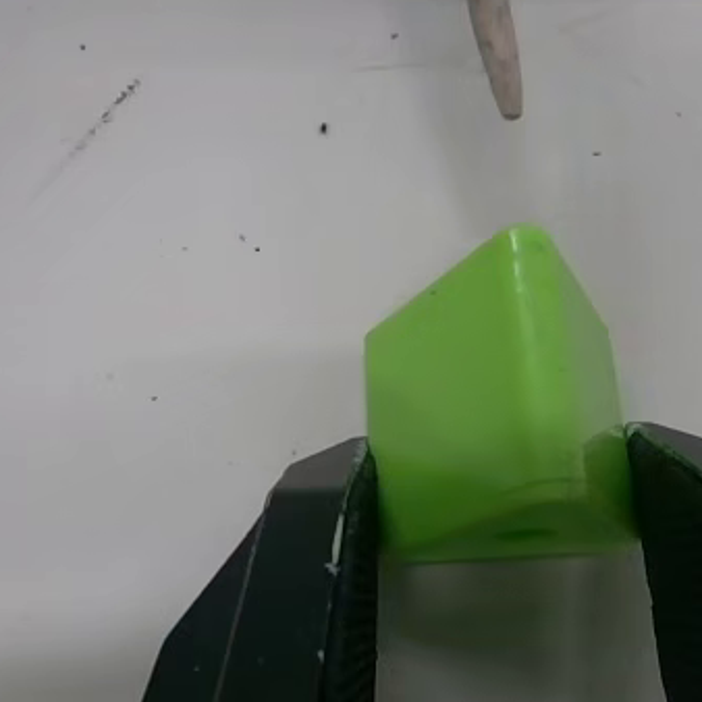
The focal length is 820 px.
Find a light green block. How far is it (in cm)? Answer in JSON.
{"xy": [499, 408], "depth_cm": 8.1}
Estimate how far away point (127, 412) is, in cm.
10.4
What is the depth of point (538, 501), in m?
0.077
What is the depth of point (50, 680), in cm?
9.1
